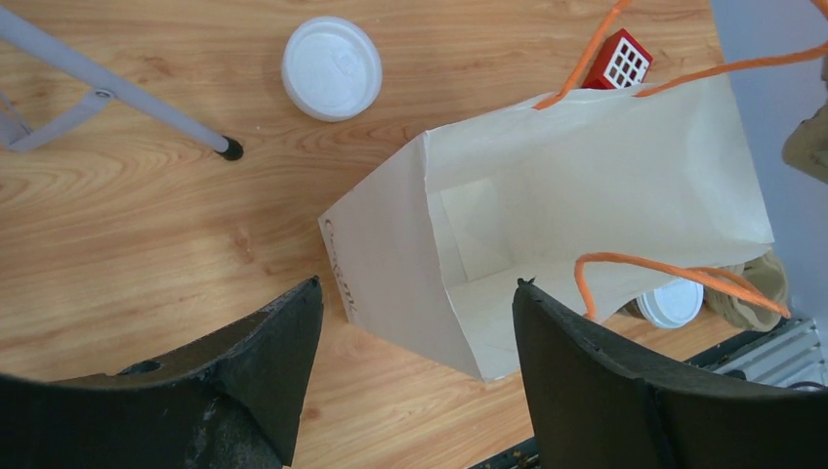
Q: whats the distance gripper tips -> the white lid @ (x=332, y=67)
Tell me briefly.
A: The gap from the gripper tips to the white lid @ (x=332, y=67) is around 32.6 centimetres.
